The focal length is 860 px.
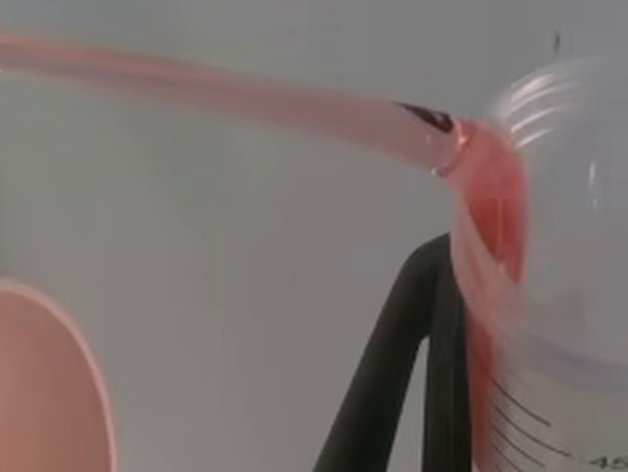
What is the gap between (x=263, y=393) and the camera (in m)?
0.320

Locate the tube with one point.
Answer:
(621,348)

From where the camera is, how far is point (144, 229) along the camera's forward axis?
1.040 ft

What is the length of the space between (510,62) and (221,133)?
9.9 centimetres

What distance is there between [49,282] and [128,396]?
0.049 meters

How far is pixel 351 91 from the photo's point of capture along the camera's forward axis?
29.3 centimetres

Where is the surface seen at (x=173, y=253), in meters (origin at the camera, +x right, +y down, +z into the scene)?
(-0.046, 0.007, 0.317)

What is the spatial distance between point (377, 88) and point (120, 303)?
11.9 centimetres

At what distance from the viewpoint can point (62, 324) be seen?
0.770 feet

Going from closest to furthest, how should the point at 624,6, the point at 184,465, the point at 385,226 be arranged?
the point at 624,6
the point at 385,226
the point at 184,465

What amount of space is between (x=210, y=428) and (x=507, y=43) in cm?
17.3

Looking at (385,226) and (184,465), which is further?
(184,465)

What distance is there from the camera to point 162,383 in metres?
0.327

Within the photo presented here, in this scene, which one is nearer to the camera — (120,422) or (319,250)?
(319,250)

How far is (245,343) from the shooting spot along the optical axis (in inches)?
12.51

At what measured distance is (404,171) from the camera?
29.4 cm

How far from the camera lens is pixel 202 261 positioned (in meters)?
0.315

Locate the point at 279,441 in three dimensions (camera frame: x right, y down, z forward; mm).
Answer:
(-12, 76, 323)
